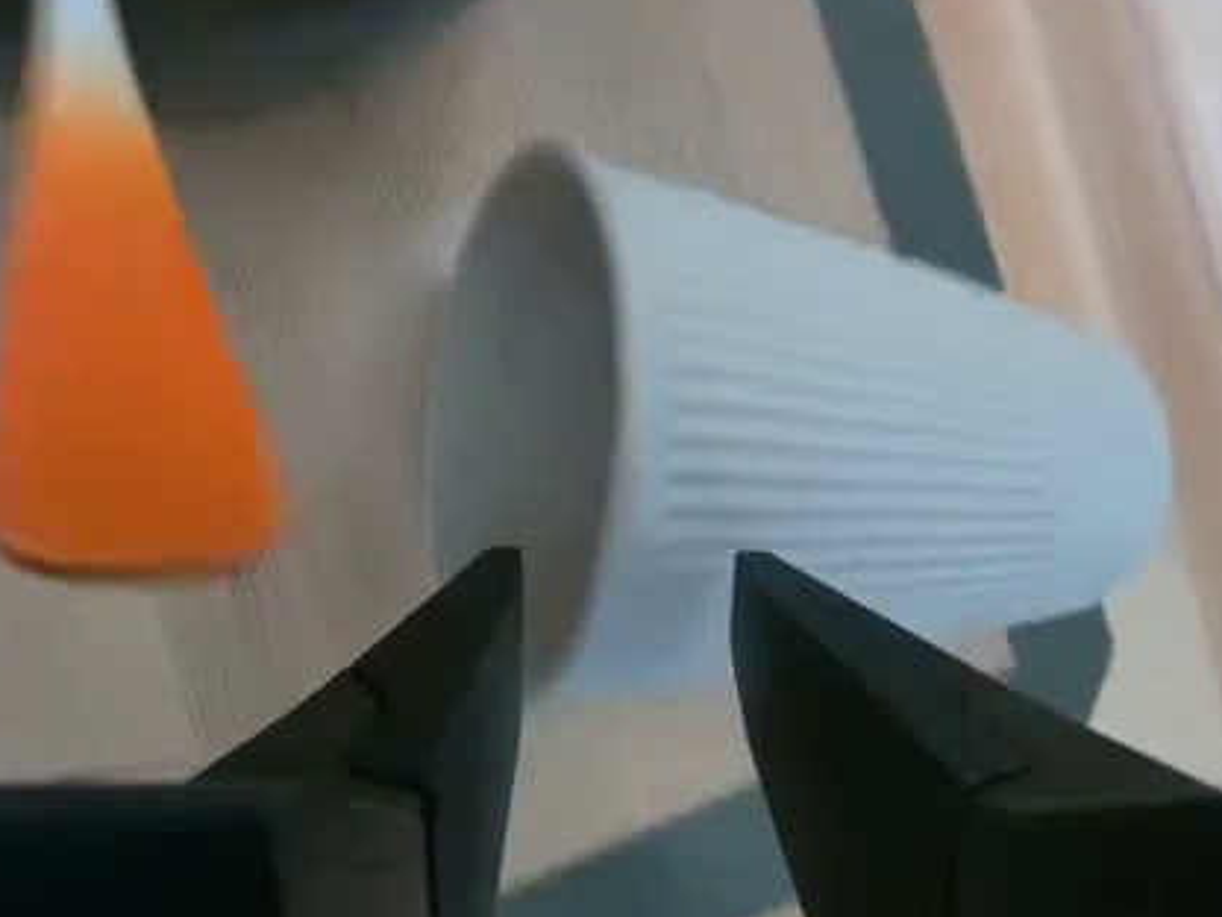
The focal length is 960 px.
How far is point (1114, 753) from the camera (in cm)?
6.2
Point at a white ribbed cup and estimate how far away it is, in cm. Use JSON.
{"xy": [729, 386], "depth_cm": 12.2}
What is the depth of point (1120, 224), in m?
0.22
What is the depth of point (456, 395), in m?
0.17
